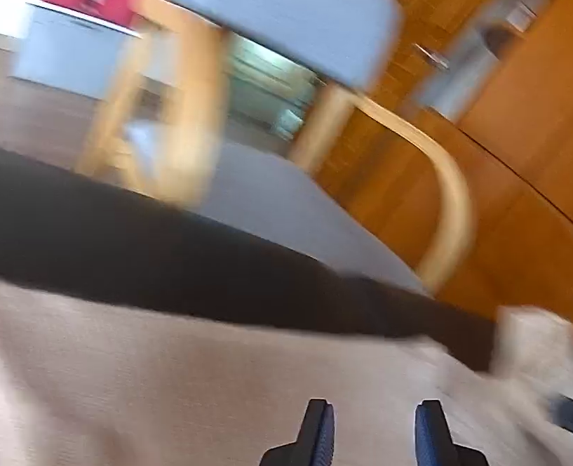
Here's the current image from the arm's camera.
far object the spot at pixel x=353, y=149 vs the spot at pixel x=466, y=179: The spot at pixel x=353, y=149.
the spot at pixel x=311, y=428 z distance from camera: 0.10 m.
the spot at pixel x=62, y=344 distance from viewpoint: 0.15 m.
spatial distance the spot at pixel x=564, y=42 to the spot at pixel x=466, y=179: 0.58 m.
